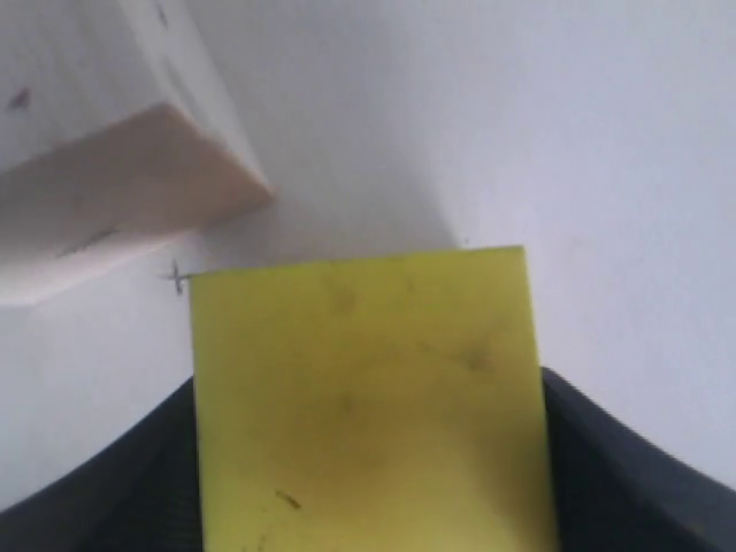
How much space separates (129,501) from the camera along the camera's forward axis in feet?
0.230

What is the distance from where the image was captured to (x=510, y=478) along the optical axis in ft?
0.251

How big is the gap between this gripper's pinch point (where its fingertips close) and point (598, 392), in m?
0.070

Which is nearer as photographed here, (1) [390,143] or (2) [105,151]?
(2) [105,151]

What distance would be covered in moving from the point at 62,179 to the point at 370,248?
8.3cm

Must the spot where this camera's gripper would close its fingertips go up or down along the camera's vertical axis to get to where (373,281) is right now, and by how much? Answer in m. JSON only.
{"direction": "up", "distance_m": 0.029}

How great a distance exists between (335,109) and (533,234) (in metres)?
0.065

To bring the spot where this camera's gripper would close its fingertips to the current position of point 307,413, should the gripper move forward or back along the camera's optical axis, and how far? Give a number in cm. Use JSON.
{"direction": "back", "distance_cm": 3.5}

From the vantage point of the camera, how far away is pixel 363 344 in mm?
86

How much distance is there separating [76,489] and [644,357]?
0.456 feet

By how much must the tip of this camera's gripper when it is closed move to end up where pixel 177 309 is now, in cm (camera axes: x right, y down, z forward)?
(-5.4, -1.8, 3.9)

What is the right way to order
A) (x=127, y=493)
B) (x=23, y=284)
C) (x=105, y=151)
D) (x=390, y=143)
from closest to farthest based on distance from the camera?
1. (x=127, y=493)
2. (x=105, y=151)
3. (x=23, y=284)
4. (x=390, y=143)

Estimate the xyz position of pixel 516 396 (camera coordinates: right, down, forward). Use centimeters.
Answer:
(2.3, 2.2, 8.6)

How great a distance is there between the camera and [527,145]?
6.24 inches

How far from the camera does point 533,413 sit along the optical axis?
8.6 centimetres

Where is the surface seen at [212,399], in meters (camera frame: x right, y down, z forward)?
(-0.024, 0.022, 0.087)

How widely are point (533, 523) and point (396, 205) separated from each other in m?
0.104

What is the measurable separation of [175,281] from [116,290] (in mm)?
17

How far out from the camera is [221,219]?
15.7 centimetres

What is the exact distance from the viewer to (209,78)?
143 millimetres

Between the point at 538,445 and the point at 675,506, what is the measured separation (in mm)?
24

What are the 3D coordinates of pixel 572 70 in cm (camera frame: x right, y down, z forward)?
(5.7, -5.1, 15.9)

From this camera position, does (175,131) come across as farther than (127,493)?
Yes

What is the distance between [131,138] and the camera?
0.090 meters

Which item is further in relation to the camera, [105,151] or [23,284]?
[23,284]

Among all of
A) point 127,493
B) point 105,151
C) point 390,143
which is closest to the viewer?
point 127,493

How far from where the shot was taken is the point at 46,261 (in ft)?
0.429
